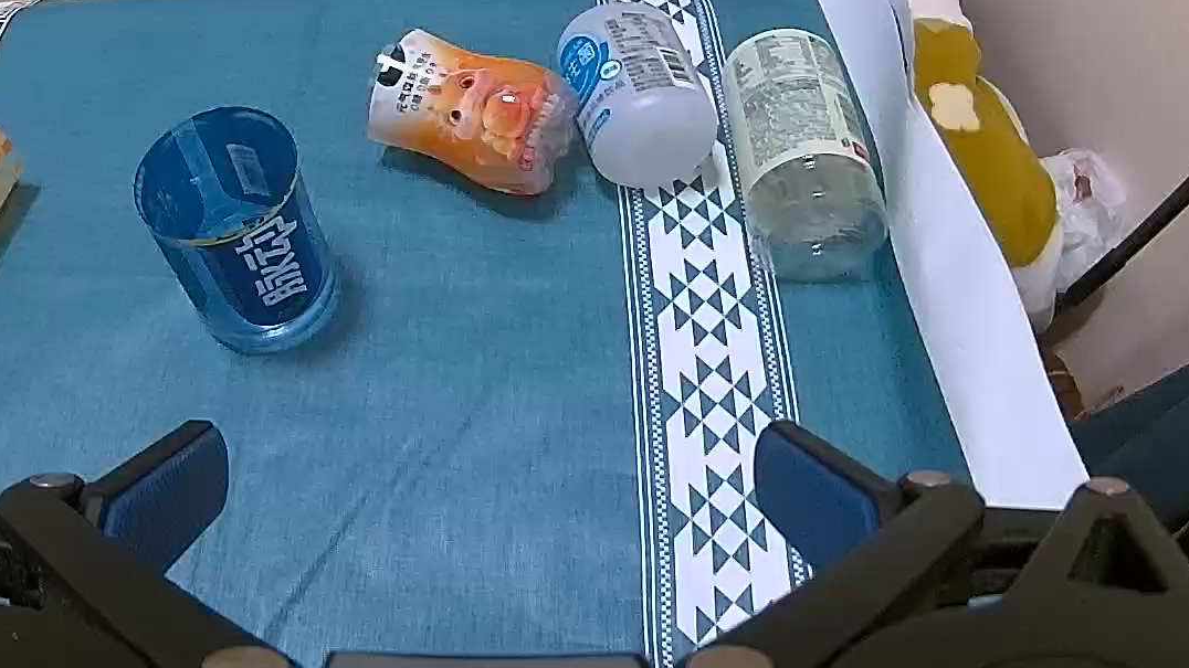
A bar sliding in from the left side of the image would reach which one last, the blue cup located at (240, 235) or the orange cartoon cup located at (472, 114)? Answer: the orange cartoon cup
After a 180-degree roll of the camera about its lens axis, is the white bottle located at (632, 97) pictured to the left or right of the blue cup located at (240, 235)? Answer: left
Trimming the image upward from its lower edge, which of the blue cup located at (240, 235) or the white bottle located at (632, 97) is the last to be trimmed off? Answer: the white bottle
